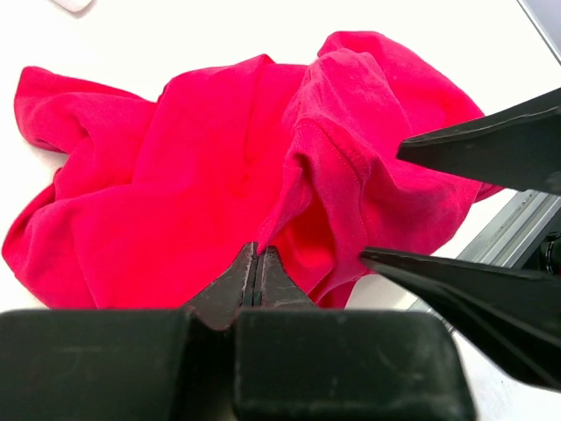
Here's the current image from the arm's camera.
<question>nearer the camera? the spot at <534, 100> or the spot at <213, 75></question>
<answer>the spot at <534, 100></answer>
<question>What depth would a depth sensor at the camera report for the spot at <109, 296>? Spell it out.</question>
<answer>twenty-two centimetres</answer>
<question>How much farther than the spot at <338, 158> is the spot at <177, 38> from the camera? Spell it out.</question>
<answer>fourteen centimetres</answer>
